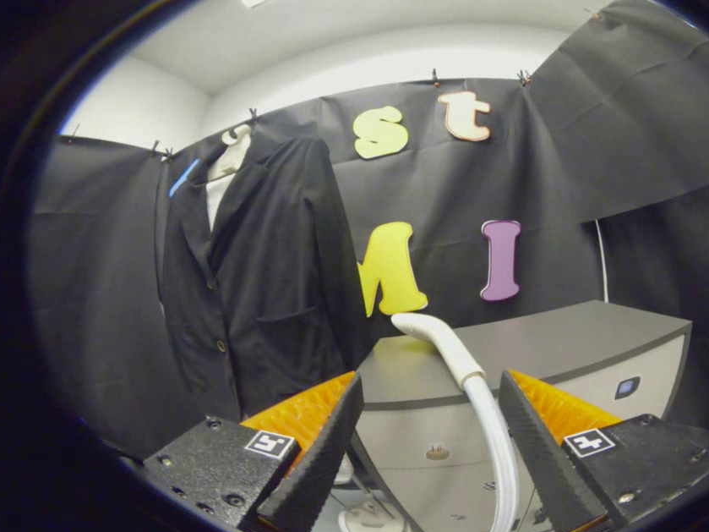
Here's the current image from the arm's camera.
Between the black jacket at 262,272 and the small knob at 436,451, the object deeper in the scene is the black jacket.
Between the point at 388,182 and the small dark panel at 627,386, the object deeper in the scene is the point at 388,182.
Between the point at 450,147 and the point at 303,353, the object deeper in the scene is the point at 450,147.
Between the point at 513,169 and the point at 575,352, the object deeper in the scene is the point at 513,169.
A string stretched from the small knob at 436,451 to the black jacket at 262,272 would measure 40.3 cm.
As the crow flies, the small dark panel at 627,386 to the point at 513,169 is 92.6 cm.
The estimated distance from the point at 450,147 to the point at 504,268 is 55.7 cm.
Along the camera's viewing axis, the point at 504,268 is 84.6 cm out.
